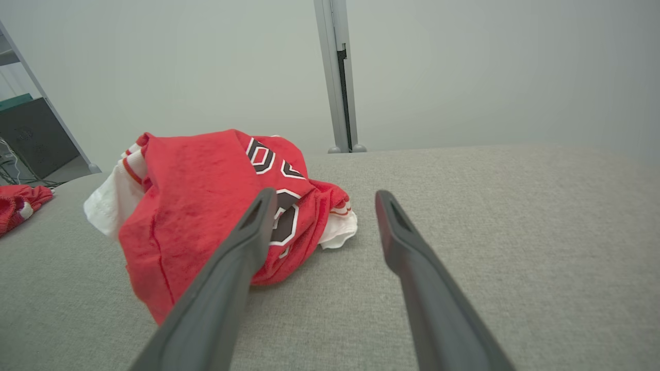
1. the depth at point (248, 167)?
Approximately 176 mm.
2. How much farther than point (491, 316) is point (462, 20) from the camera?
343 mm, approximately.
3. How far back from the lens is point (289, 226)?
That's 193 mm.
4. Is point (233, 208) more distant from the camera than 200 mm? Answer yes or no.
no
